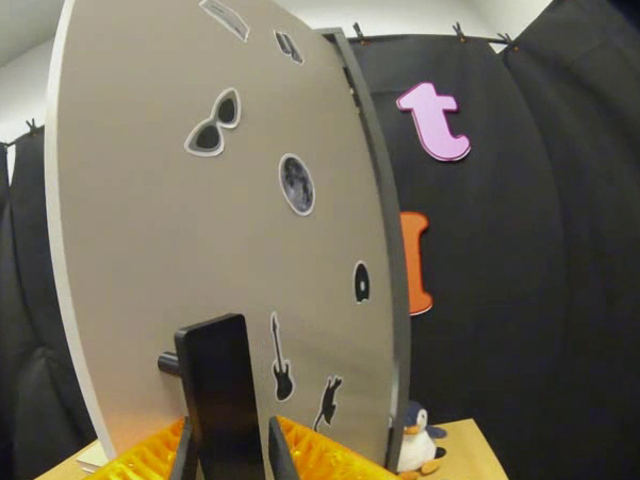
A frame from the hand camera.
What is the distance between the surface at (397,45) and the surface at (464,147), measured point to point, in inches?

That's roughly 18.0 inches.

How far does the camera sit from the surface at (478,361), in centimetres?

I'd say 92.3 centimetres.

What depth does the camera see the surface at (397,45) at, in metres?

It's roughly 1.002 metres from the lens.

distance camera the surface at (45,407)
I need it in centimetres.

Close to 81.9 centimetres.

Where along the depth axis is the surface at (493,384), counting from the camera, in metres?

Estimated at 0.913 metres.

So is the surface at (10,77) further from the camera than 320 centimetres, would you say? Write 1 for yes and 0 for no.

0

